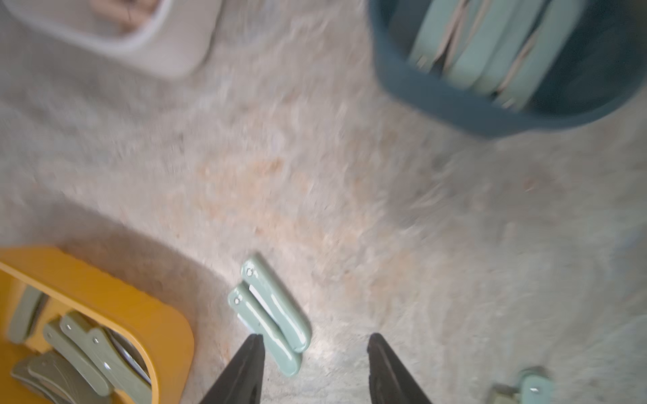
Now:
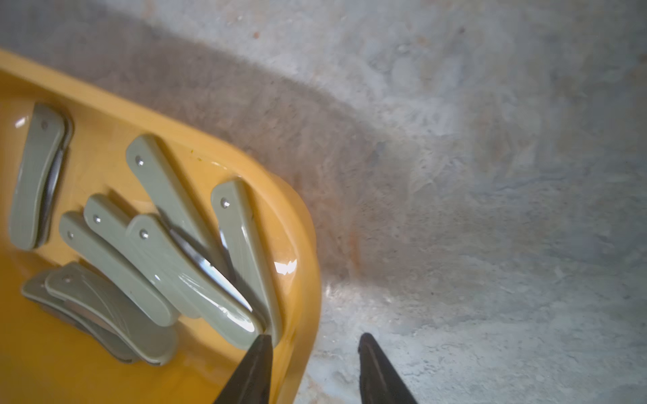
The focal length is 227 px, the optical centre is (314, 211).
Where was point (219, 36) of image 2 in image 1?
[159, 233]
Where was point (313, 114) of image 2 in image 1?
[205, 278]
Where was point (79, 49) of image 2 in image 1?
[79, 227]
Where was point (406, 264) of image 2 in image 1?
hidden
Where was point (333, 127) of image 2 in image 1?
[215, 285]
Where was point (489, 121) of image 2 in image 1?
[286, 290]
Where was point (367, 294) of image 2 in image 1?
hidden
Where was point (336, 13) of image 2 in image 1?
[216, 231]
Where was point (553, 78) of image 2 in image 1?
[310, 274]
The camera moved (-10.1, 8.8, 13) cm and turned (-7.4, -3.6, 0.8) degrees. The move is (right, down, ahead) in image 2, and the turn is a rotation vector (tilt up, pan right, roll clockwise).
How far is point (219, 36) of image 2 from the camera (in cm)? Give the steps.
Match in image 1: (159, 233)
Lens distortion: small, but non-square pixels can throw off triangulation
Depth by eye ≈ 13.4 cm
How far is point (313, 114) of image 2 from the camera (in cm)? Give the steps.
Match in image 1: (205, 278)
Lens distortion: small, but non-square pixels can throw off triangulation
Depth by eye ≈ 13.0 cm
